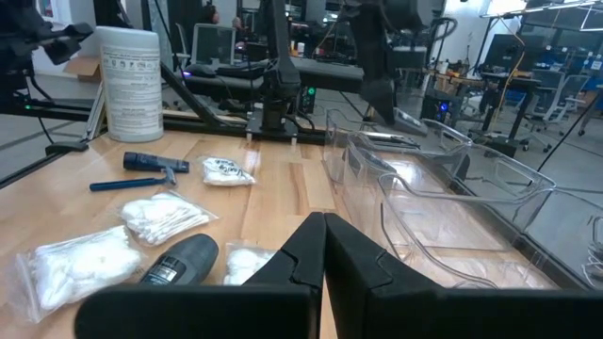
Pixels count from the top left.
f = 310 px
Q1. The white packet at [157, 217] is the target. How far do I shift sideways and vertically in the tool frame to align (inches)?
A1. The gripper should go 7.0 inches to the left and 4.8 inches down.

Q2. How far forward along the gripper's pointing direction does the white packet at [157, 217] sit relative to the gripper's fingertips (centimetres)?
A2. The white packet at [157, 217] is 22.4 centimetres ahead.

